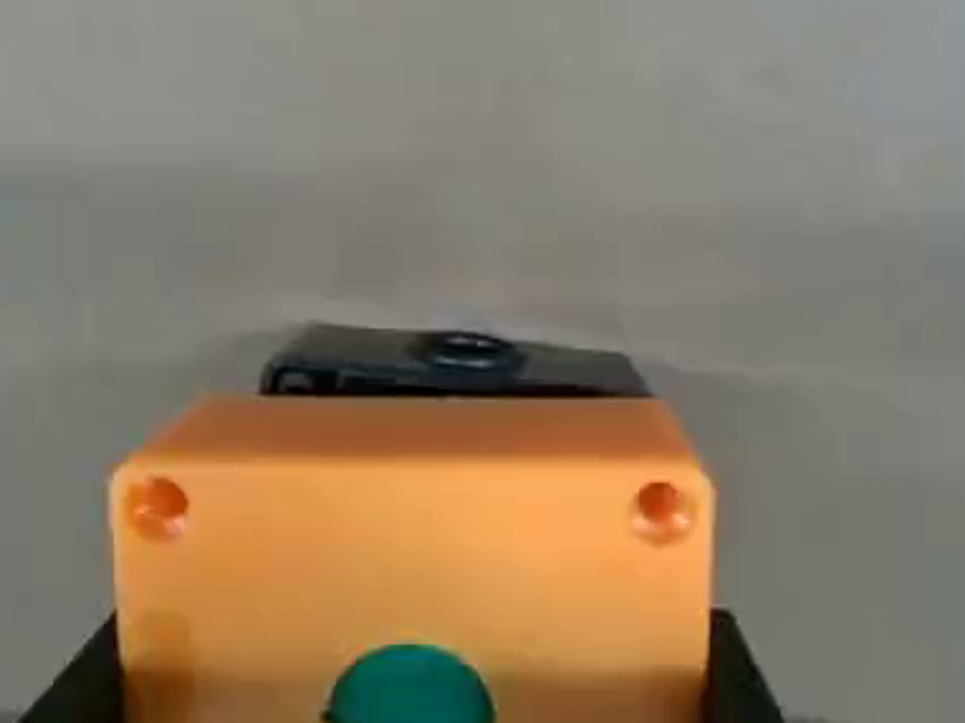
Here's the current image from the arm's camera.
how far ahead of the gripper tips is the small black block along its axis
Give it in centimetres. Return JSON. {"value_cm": 3}
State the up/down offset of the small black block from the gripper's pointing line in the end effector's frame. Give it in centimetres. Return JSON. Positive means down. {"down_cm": -4}
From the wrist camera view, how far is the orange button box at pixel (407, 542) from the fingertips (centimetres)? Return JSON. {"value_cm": 4}
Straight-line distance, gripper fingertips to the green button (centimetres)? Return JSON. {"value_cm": 3}
